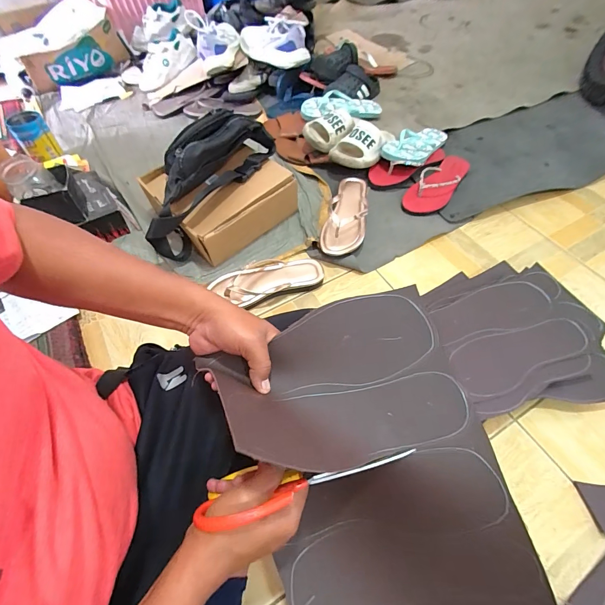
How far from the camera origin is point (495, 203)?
834 mm

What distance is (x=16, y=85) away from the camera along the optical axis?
3.834ft

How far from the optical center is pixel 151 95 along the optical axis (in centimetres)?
115.2

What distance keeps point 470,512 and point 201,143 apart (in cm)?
75.8

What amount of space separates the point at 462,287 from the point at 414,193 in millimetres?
286

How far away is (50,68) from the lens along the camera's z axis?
1.094 metres

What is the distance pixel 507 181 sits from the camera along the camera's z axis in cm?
86.6

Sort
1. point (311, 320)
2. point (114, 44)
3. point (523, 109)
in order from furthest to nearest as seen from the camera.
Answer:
point (114, 44)
point (523, 109)
point (311, 320)

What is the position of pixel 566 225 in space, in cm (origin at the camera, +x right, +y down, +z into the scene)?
(63.8, -18.6, 80.7)

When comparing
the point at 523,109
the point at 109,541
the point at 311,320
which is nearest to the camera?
the point at 109,541

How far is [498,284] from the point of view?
25.01 inches

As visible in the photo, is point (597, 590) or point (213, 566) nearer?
point (213, 566)

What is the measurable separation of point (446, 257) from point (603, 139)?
0.704m

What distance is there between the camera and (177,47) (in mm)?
1175

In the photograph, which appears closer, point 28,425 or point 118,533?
point 28,425

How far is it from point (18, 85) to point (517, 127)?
1652 mm

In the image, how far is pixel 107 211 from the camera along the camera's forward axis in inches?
28.55

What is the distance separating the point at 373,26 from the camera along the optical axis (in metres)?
1.467

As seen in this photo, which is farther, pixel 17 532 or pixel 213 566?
pixel 213 566

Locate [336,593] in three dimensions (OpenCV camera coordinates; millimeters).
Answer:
(37, 314, 361)

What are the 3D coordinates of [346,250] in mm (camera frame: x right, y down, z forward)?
(94, -112, 721)

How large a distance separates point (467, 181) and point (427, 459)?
0.788m

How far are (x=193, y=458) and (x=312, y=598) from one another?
192 millimetres
